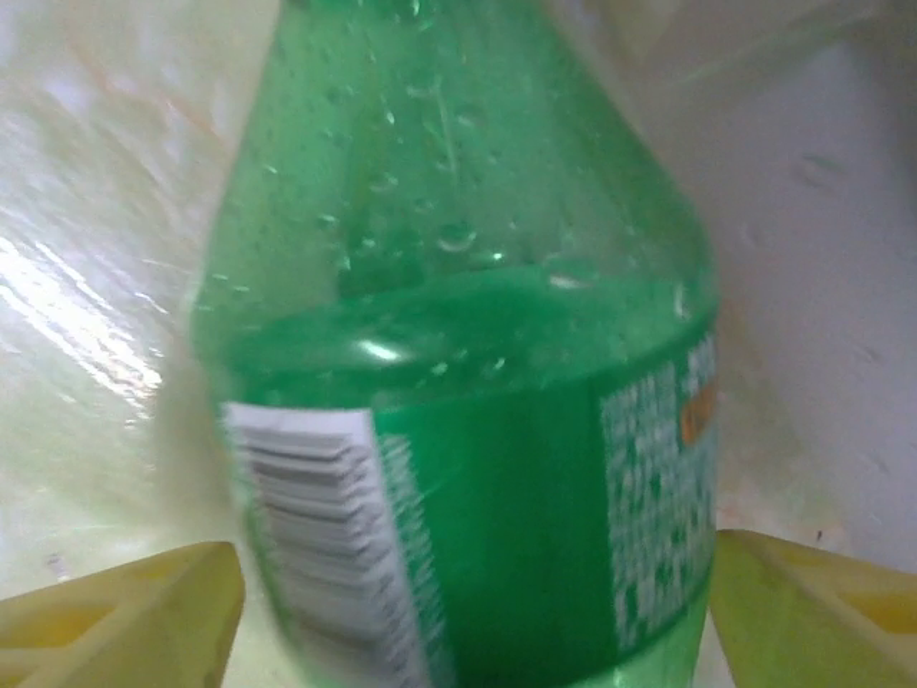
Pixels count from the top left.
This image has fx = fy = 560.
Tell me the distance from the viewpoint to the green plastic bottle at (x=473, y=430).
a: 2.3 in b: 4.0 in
a
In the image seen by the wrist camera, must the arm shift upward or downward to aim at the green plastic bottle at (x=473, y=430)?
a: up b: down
a
